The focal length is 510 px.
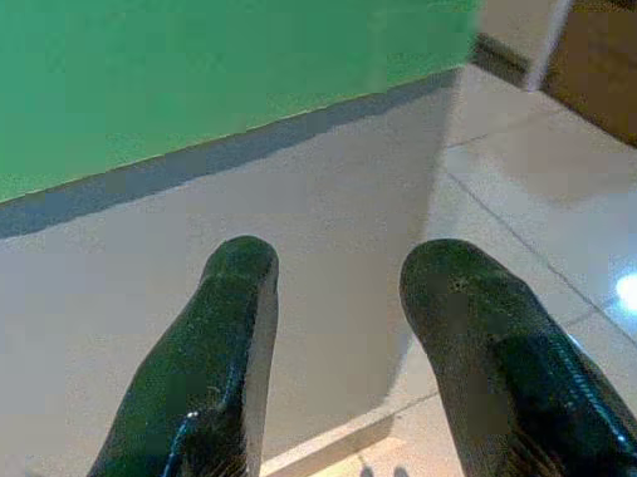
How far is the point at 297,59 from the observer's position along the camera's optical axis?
0.899 feet

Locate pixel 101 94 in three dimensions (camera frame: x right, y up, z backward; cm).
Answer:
(-10.3, 6.8, -23.6)

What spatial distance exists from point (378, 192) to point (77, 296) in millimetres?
226

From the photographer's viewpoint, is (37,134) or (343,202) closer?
(37,134)

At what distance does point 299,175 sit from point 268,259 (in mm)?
252

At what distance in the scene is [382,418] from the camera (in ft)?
2.462

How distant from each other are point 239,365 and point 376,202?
13.63 inches

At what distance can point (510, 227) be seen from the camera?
1011mm

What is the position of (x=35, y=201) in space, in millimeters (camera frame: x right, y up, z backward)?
(-149, 19, -264)

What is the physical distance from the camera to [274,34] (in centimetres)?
25.7

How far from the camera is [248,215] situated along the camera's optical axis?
1.128 feet

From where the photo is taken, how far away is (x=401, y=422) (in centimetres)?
79.4

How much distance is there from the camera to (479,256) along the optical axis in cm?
9.1

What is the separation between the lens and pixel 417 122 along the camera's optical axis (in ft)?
1.181

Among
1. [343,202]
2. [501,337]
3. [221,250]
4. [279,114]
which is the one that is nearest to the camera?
[501,337]

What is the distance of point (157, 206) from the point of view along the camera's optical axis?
11.91 inches

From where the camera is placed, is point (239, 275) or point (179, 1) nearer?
point (239, 275)

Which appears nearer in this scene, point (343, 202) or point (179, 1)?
point (179, 1)

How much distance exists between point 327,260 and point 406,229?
78 mm

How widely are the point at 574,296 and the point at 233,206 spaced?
0.791 metres

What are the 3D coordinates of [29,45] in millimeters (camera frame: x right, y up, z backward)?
(-121, 81, -208)

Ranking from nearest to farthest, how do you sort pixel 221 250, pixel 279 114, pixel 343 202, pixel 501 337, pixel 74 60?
pixel 501 337 → pixel 221 250 → pixel 74 60 → pixel 279 114 → pixel 343 202

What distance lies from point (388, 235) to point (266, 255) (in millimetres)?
355
